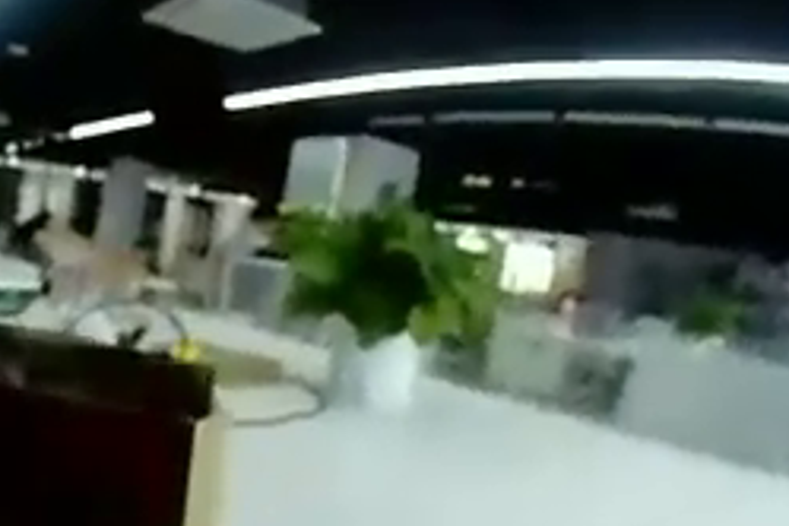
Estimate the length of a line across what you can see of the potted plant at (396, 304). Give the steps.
Actual size ≈ 30.0 cm
Edges: (297, 315), (496, 294)
Size in the image = √((496 − 297)² + (315 − 294)²) = 200 px
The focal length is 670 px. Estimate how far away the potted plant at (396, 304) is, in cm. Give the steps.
Depth = focal length × actual size ÷ size in the image = 670 × 30.0 ÷ 200 = 100.5 cm
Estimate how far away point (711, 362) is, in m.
1.104
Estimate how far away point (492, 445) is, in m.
0.899
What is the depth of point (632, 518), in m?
0.652
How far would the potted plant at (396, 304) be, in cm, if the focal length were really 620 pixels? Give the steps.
Depth = focal length × actual size ÷ size in the image = 620 × 30.0 ÷ 200 = 93.0 cm
